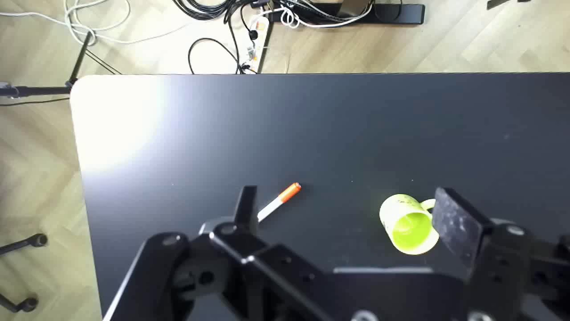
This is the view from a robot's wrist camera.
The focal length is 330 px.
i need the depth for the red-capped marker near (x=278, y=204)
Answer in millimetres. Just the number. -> 665
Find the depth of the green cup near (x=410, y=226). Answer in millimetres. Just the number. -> 643
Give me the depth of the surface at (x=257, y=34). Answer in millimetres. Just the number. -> 1448
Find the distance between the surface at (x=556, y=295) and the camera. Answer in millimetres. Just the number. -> 113
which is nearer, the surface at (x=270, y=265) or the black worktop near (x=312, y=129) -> surface at (x=270, y=265)
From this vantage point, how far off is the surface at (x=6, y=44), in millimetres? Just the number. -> 1578
